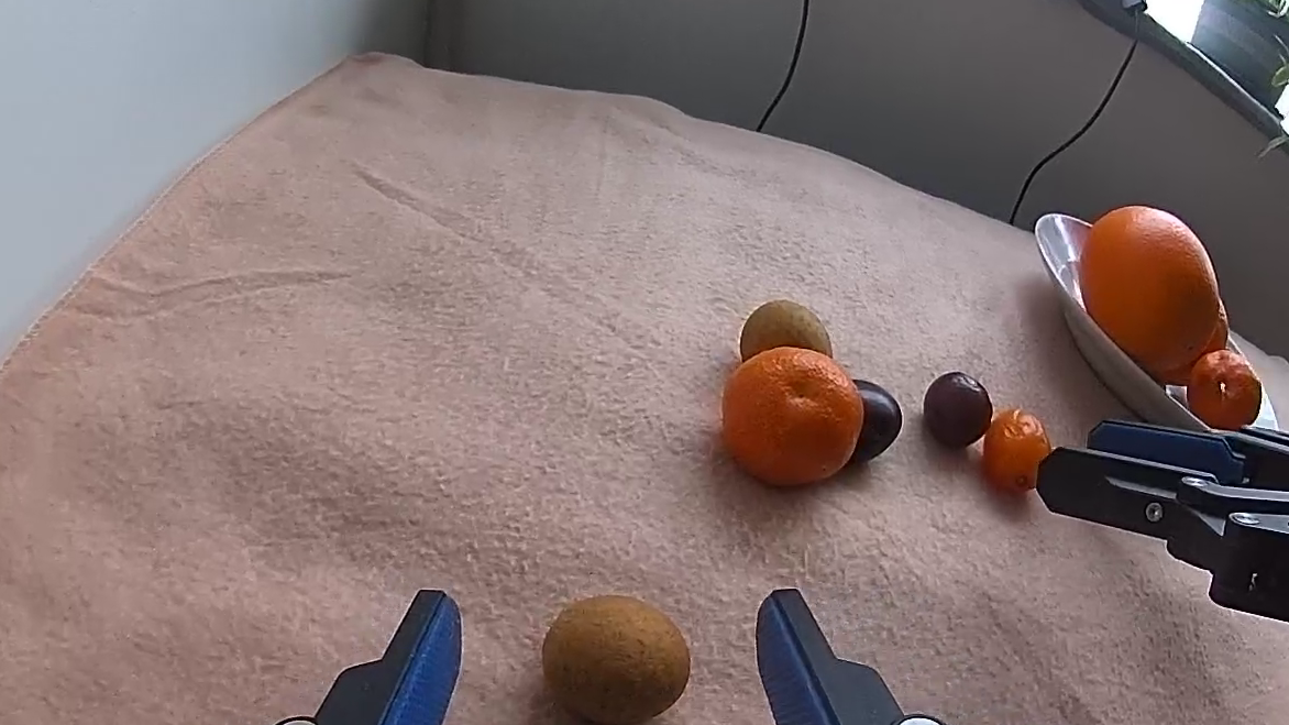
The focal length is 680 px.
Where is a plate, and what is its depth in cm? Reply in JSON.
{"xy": [1150, 401], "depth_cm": 22.3}
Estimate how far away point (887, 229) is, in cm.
29.6
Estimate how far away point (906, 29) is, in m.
0.398
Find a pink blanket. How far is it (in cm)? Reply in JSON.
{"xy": [423, 331], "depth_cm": 19.2}
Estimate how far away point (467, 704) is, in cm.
12.0
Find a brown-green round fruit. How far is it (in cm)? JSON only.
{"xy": [613, 654], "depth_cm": 11.4}
